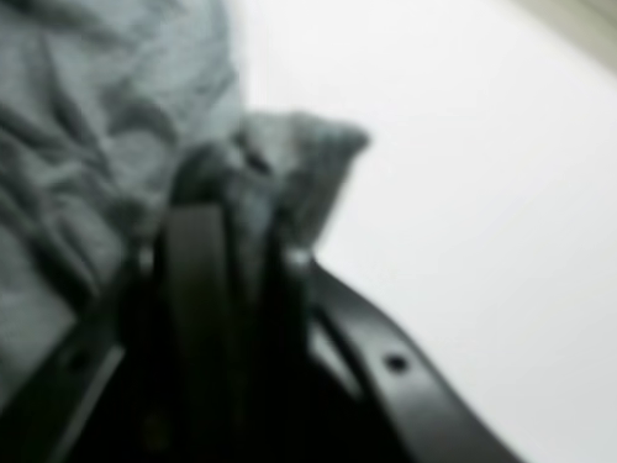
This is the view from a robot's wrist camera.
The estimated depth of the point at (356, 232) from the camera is 36.1 centimeters.
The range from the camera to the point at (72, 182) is 29.6 centimeters.
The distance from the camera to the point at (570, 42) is 55.3 centimeters.
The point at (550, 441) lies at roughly 31.4 centimeters from the camera.
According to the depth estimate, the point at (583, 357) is 35.2 centimeters from the camera.
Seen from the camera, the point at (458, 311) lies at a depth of 34.8 centimeters.
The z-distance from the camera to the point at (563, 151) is 46.0 centimeters.
